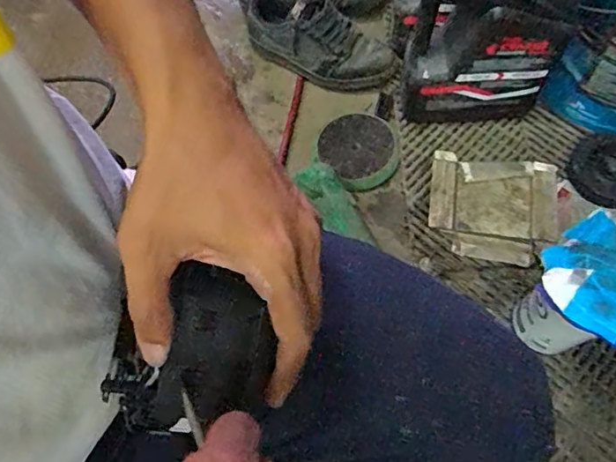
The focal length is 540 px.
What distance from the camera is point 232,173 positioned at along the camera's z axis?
10.48 inches

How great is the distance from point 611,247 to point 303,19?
0.580 m

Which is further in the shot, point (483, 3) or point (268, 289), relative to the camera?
point (483, 3)

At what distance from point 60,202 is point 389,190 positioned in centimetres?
63.1

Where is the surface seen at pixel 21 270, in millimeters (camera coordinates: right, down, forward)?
(-151, 21, 277)

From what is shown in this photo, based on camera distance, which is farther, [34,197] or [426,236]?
[426,236]

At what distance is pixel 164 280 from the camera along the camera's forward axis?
0.860 feet

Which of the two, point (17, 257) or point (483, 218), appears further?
point (483, 218)

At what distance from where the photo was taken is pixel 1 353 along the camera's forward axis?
10.70 inches

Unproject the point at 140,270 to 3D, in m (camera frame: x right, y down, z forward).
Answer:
(-0.083, 0.019, 0.261)

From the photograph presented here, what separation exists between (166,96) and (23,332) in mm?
148

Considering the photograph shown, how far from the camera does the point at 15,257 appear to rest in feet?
0.888

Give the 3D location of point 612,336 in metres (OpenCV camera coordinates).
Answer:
(0.286, 0.099, 0.515)

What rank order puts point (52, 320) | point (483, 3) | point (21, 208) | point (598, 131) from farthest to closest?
point (598, 131)
point (483, 3)
point (52, 320)
point (21, 208)

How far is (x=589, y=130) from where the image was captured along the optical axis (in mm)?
862

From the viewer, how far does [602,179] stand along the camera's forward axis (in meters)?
0.820

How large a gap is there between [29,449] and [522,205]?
2.373 ft

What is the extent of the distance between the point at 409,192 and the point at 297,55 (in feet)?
0.987

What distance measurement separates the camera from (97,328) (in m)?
0.339

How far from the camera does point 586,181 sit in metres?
0.824

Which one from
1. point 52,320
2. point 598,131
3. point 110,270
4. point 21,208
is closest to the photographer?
point 21,208

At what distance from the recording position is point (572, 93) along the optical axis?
838mm

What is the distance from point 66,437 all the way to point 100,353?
0.056 meters
